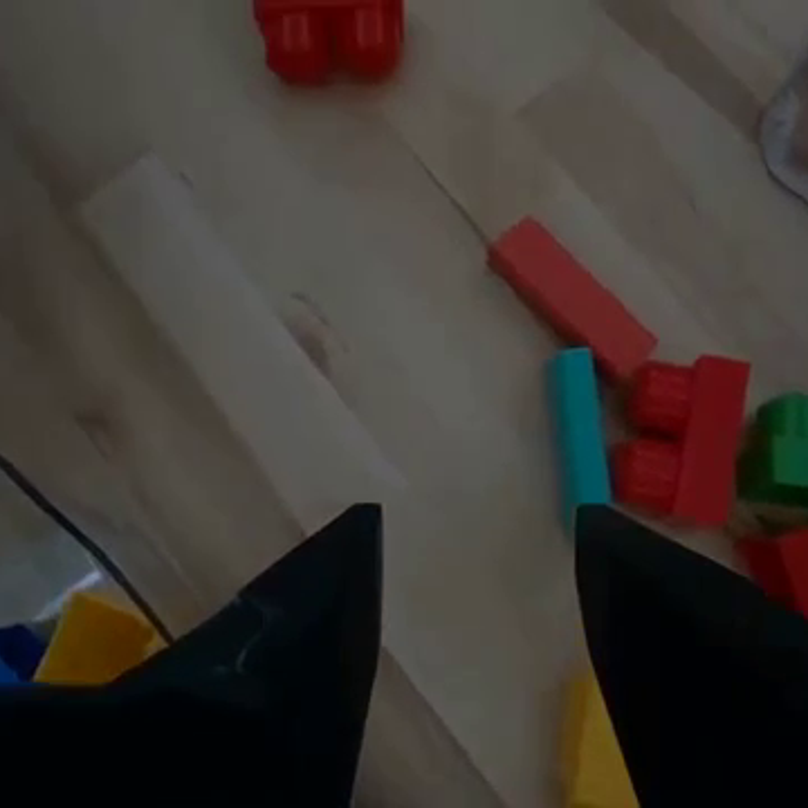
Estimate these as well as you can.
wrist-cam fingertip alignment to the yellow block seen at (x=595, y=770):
5 centimeters to the right / 15 centimeters down
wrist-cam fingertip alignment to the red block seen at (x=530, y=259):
4 centimeters to the right / 1 centimeter up
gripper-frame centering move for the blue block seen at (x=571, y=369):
5 centimeters to the right / 3 centimeters down
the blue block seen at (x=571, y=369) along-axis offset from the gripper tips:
17 centimeters
